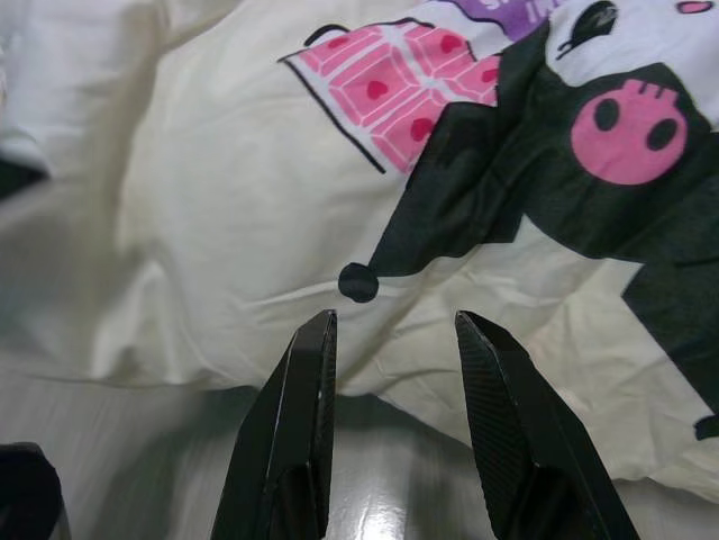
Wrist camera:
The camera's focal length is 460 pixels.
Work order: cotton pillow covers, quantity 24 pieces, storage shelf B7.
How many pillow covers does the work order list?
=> The work order lists 24 pieces.
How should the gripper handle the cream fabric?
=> Pinch a loose fold gently and lift slowly.
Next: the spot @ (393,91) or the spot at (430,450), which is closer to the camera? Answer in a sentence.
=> Pretty sure it's the spot @ (393,91).
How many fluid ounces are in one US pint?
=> 16 US fluid ounces.
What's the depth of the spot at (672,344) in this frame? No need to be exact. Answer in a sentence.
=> Its depth is about 0.19 metres.
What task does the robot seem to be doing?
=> It seems to be reaching for a printed piece of fabric, perhaps to grasp or move it.
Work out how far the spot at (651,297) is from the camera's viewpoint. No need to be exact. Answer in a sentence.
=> I'd say 0.19 metres.
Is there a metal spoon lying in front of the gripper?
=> No, there isn't.
